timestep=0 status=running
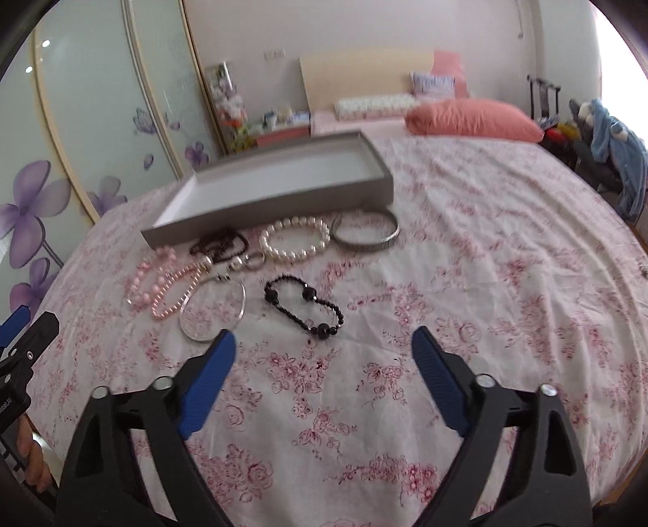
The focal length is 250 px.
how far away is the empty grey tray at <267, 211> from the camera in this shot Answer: Around 26.0 cm
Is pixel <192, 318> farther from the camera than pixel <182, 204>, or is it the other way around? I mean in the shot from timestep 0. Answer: Pixel <182, 204>
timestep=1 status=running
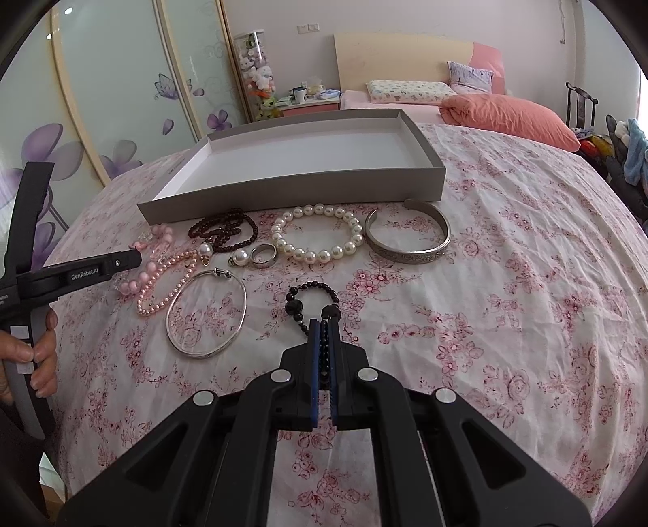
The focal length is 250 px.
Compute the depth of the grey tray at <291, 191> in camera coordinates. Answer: Around 20.6 cm
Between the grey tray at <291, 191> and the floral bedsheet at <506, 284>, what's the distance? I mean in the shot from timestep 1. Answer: Around 18.4 cm
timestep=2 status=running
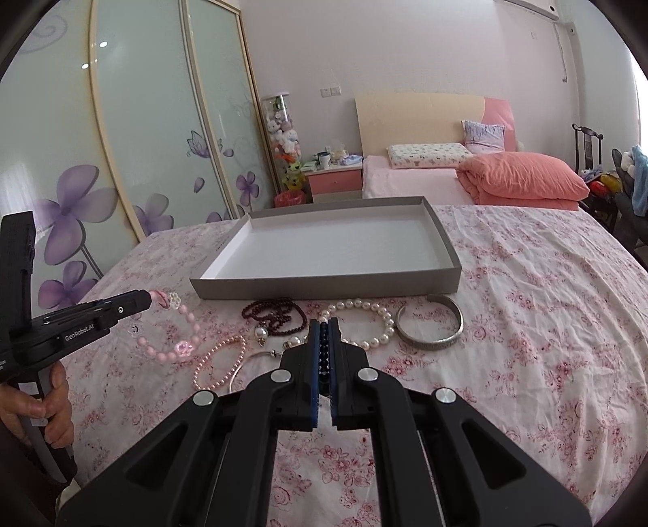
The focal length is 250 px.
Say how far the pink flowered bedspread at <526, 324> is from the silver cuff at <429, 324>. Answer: Around 10.6 cm
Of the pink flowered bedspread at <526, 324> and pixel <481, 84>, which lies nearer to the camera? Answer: The pink flowered bedspread at <526, 324>
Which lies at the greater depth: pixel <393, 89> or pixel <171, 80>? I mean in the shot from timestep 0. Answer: Pixel <393, 89>
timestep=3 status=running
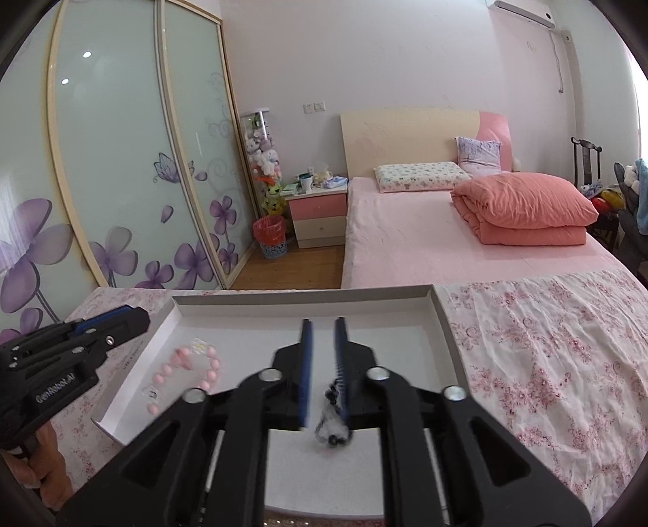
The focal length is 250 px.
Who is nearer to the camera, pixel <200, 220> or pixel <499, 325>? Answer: Pixel <499, 325>
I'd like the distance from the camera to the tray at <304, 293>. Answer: Around 26.3 cm
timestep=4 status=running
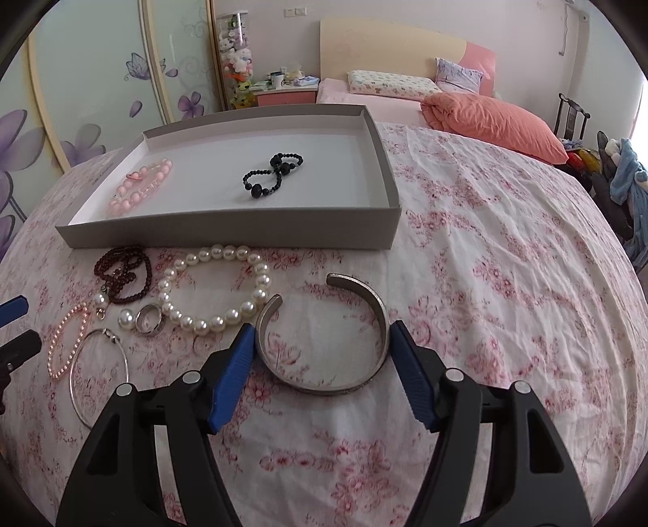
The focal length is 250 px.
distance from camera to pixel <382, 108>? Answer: Around 115.1 cm
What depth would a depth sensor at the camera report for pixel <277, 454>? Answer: Around 8.5 cm
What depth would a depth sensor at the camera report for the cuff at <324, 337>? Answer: Around 12.2 cm
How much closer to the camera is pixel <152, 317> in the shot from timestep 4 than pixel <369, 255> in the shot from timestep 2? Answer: 19.9 cm
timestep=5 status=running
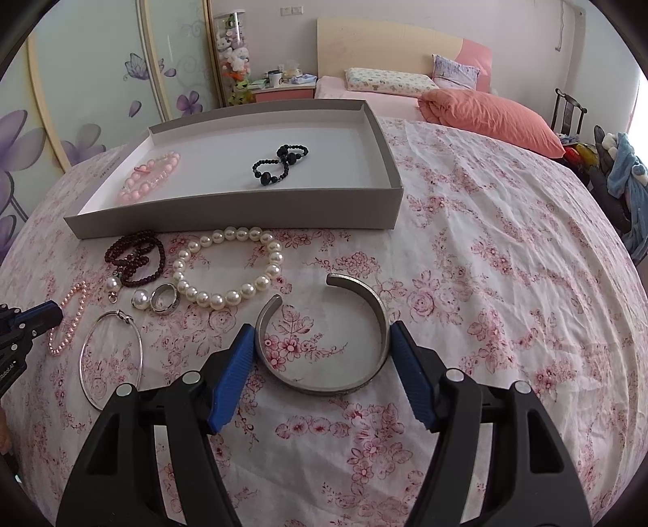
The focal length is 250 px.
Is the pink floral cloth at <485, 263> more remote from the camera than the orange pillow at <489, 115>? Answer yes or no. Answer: No
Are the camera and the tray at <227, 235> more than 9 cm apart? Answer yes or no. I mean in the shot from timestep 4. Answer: Yes
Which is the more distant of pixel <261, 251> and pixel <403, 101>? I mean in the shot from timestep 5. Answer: Pixel <403, 101>
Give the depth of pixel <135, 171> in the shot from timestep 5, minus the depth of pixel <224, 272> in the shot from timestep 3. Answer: -144.6 cm
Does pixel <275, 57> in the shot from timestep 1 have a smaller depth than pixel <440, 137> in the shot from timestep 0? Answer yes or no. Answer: No
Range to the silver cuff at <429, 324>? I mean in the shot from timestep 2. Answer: Around 21.6 cm
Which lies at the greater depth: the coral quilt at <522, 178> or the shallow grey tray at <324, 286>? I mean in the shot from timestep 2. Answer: The coral quilt
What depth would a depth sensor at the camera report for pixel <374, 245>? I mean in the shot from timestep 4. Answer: Around 15.1 cm
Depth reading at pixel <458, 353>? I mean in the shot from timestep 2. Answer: Around 18.3 cm
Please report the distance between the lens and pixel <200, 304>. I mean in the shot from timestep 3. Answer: Around 28.9 cm
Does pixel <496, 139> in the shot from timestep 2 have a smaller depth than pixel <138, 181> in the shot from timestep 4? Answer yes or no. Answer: No
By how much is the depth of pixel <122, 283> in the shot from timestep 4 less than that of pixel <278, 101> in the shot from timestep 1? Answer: 150.9 cm
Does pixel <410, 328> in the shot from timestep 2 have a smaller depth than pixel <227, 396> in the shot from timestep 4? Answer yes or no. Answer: No
